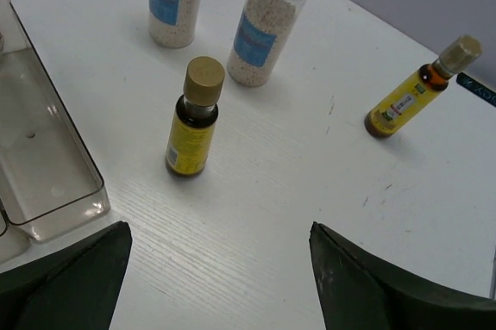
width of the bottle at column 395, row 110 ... 4 cm.
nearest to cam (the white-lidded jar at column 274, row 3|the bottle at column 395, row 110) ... The white-lidded jar.
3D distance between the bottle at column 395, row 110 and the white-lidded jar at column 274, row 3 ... 20 cm.
